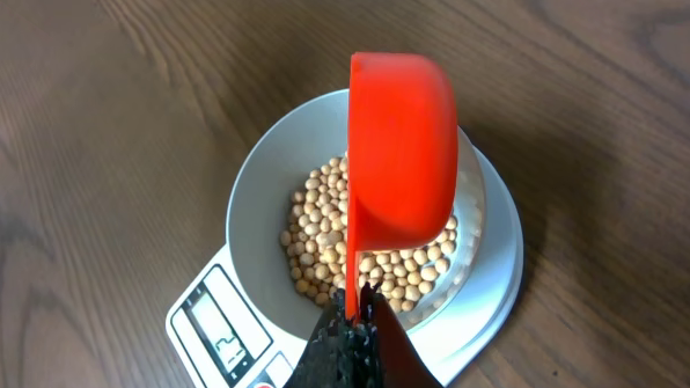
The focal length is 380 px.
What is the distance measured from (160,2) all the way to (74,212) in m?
0.25

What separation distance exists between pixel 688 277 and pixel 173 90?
40.7 cm

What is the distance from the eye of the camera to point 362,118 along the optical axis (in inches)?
3.70

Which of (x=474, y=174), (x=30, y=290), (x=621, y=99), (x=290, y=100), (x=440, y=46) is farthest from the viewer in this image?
(x=30, y=290)

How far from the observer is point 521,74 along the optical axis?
0.25m

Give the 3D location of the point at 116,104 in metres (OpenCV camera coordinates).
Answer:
(-0.234, -0.091, 0.382)

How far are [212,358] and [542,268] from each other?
0.20 meters

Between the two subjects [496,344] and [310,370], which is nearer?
[310,370]

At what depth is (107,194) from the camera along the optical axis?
34.3 centimetres

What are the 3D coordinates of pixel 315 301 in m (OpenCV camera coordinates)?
(-0.015, 0.055, 0.191)

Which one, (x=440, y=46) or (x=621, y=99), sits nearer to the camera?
(x=621, y=99)

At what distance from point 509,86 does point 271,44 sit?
208 mm

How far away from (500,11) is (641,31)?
9.0cm

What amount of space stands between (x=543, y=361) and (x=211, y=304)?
0.651 feet

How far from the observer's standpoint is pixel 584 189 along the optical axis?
0.22 m

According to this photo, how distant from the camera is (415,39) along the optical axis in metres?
0.29

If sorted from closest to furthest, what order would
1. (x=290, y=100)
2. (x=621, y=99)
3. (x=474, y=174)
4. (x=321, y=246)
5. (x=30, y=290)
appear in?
(x=474, y=174) → (x=321, y=246) → (x=621, y=99) → (x=290, y=100) → (x=30, y=290)

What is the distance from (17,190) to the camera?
0.39 m

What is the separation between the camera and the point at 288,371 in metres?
0.21

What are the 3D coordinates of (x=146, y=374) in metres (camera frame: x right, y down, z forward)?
(-0.141, 0.129, 0.266)

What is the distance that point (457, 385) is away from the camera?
0.664 feet

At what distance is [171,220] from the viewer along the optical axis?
12.10 inches

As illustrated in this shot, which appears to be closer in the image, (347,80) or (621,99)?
(621,99)
